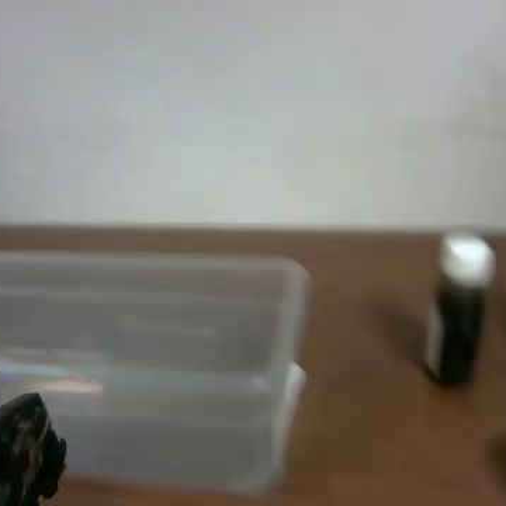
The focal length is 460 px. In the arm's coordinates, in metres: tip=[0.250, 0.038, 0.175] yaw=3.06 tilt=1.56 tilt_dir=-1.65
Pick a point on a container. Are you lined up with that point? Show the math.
Container: pixel (151, 339)
Spot straight below the gripper: below the picture
Offset right in the picture ≈ -0.109 m
Offset up in the picture ≈ 0.243 m
Picture right, in the arm's axes = (cos(yaw), sin(yaw)) = (cos(3.06), sin(3.06)) = (-0.997, 0.082)
Picture up, in the arm's axes = (-sin(yaw), cos(yaw)) = (-0.082, -0.997)
Move = offset right × picture right + offset up × picture up = -0.109 × (-0.997, 0.082) + 0.243 × (-0.082, -0.997) = (0.089, -0.251) m
New position = tip + move = (0.250, 0.038) + (0.089, -0.251) = (0.339, -0.213) m
Distance to move = √(0.089² + (-0.251)²) = 0.266 m
Lined up (within 0.02 m)? 0.266 ≥ 0.02, so no
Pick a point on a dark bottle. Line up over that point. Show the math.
Dark bottle: pixel (465, 253)
Spot straight below the gripper: below the picture
Offset right in the picture ≈ 0.127 m
Offset up in the picture ≈ 0.208 m
Picture right, in the arm's axes = (cos(yaw), sin(yaw)) = (cos(3.06), sin(3.06)) = (-0.997, 0.082)
Picture up, in the arm's axes = (-sin(yaw), cos(yaw)) = (-0.082, -0.997)
Move = offset right × picture right + offset up × picture up = 0.127 × (-0.997, 0.082) + 0.208 × (-0.082, -0.997) = (-0.144, -0.197) m
New position = tip + move = (0.250, 0.038) + (-0.144, -0.197) = (0.106, -0.159) m
Distance to move = √((-0.144)² + (-0.197)²) = 0.244 m
Lined up already (within 0.02 m)? 0.244 ≥ 0.02, so no
